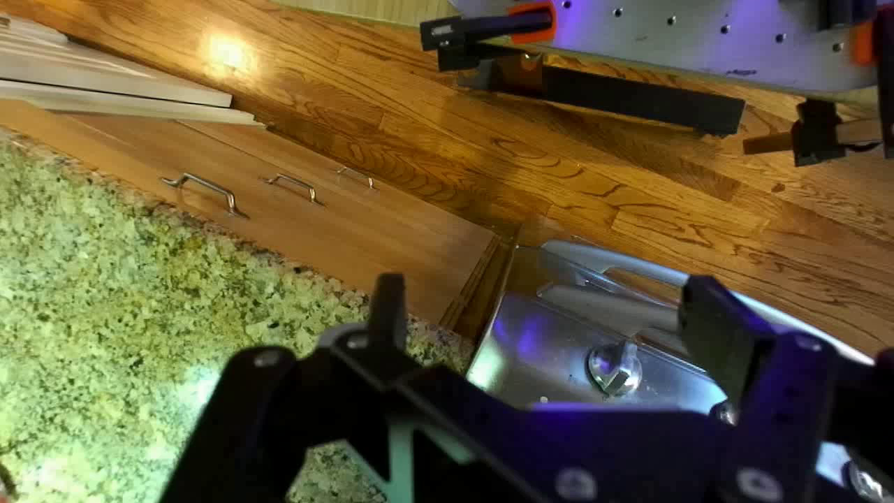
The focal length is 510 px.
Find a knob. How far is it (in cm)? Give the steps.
Pixel: (614, 367)
Edges: (589, 376), (640, 363)
Apparent size = sqrt((640 - 589)**2 + (376 - 363)**2) = 53 px
True size ~ 4.9 cm
Depth = focal length * true size / apparent size = 510 * 4.9 / 53 = 47.2 cm
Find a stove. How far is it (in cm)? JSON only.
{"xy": [534, 349], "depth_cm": 49.7}
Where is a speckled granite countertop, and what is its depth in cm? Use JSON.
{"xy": [133, 301], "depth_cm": 55.6}
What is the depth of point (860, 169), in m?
1.306
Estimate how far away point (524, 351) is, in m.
0.494
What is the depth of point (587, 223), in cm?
145.7
